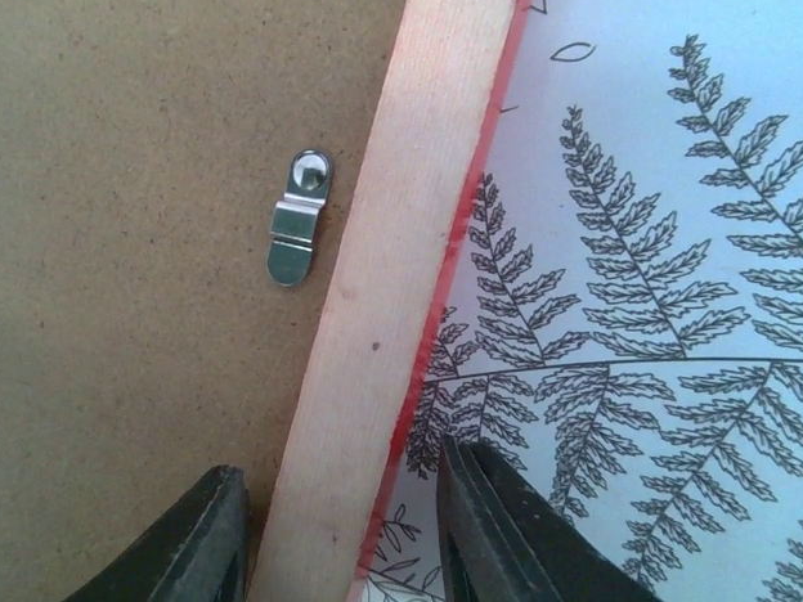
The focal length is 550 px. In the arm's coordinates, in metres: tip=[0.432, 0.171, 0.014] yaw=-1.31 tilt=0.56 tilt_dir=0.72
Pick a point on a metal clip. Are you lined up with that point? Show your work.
Metal clip: at (303, 200)
Going straight down, the gripper lands at: (345, 494)
Gap right in the image ~ -0.005 m
Gap up in the image ~ 0.050 m
Image right, in the arm's axes = (cos(yaw), sin(yaw)) = (cos(-1.31), sin(-1.31)) = (0.258, -0.966)
Image up, in the arm's axes = (-sin(yaw), cos(yaw)) = (0.966, 0.258)
Move = gap right * image right + gap up * image up = -0.005 * (0.258, -0.966) + 0.050 * (0.966, 0.258) = (0.047, 0.018) m
Target = tip + move = (0.432, 0.171) + (0.047, 0.018) = (0.479, 0.189) m
Distance to move = sqrt(0.047**2 + 0.018**2) = 0.050 m
Lined up (within 0.02 m)? 0.050 >= 0.02, so no
